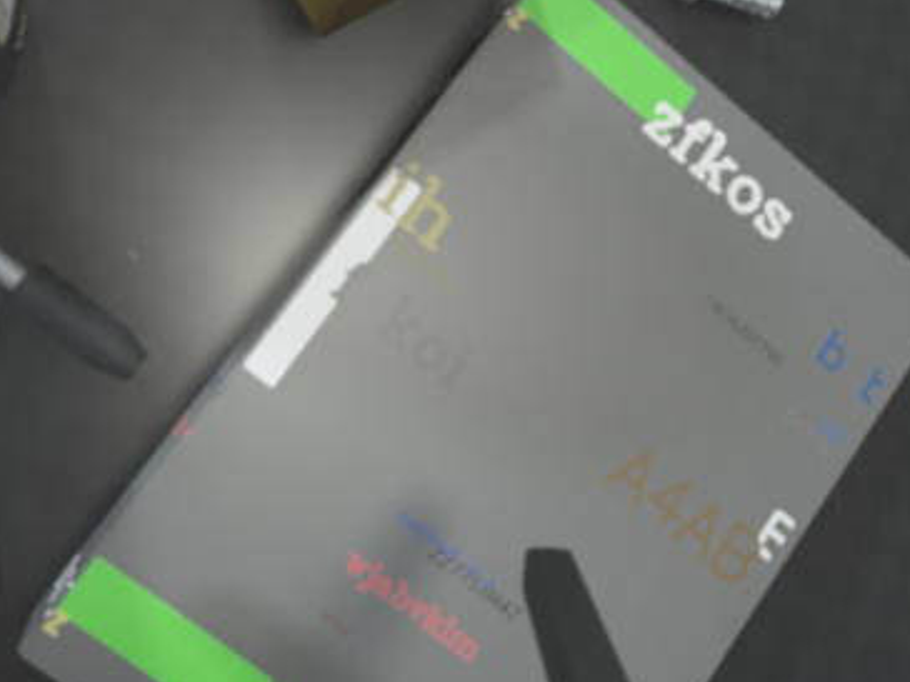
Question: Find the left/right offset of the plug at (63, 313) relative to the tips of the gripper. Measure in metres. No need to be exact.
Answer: Left by 0.04 metres.

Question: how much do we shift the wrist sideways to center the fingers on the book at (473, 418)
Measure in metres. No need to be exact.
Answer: Right by 0.04 metres.

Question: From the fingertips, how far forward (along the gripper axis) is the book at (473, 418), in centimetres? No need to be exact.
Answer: 4 centimetres.

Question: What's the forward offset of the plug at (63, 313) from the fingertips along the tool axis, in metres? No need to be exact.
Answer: 0.05 metres.

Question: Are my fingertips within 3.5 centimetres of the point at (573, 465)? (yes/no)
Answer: No.

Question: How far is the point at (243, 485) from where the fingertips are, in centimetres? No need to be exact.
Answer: 3 centimetres.

